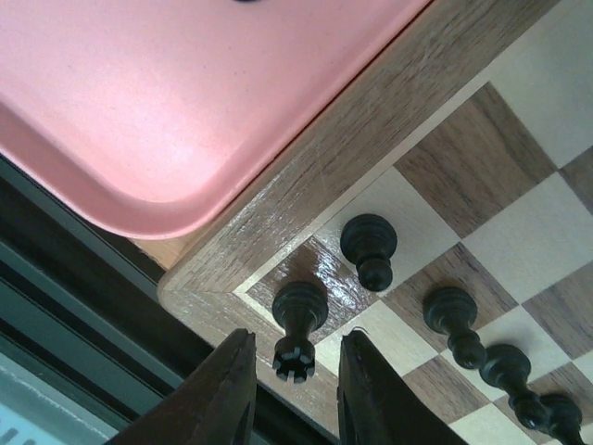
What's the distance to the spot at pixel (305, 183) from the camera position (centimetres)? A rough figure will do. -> about 10cm
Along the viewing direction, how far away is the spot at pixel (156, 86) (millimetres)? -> about 113mm
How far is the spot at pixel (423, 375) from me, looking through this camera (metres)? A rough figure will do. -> about 0.13m
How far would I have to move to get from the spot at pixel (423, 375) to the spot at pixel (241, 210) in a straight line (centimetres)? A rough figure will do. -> about 9cm
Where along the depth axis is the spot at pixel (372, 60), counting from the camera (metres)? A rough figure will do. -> about 0.10m
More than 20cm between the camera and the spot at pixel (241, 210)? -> no
